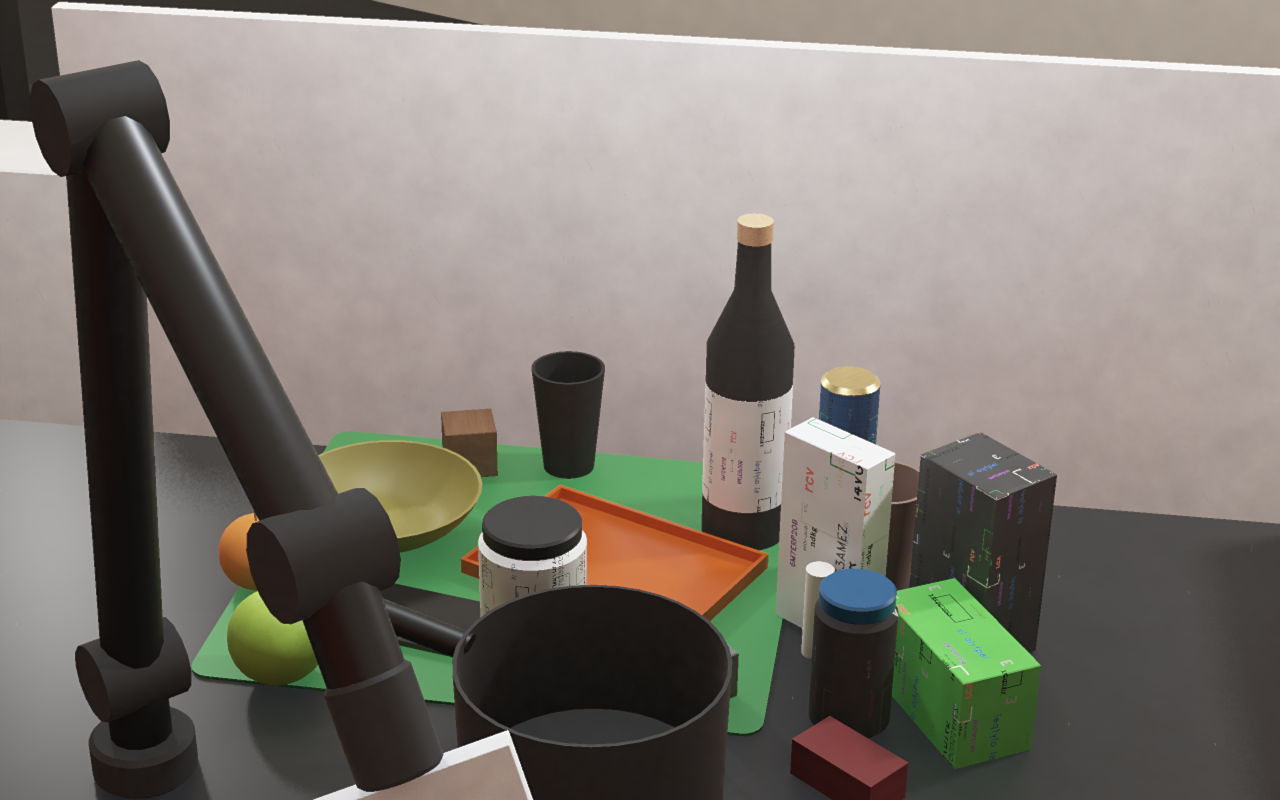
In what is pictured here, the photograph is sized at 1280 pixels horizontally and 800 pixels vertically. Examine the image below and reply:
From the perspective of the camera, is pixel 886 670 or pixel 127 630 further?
pixel 886 670

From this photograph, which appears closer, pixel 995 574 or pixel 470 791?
pixel 470 791

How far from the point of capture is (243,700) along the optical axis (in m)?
1.590

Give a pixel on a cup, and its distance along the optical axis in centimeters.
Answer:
(568, 410), 185.9 centimeters

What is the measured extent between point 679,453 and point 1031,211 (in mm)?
478

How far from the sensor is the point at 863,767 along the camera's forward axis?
1472 millimetres

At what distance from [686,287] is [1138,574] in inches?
24.39

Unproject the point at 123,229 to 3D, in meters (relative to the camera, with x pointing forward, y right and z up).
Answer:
(1.178, -0.302, 0.100)

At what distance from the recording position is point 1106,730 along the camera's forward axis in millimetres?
1568

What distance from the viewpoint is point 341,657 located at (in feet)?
3.596

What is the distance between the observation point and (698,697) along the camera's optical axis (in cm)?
151.9

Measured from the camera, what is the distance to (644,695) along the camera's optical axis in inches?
61.36

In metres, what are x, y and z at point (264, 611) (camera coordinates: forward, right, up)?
(1.571, -0.292, -0.165)

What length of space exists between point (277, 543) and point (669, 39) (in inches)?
42.97

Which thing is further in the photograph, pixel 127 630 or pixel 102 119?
pixel 127 630

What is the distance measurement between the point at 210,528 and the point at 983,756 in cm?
72.7

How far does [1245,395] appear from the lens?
213.0 centimetres

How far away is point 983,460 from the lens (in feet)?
5.255
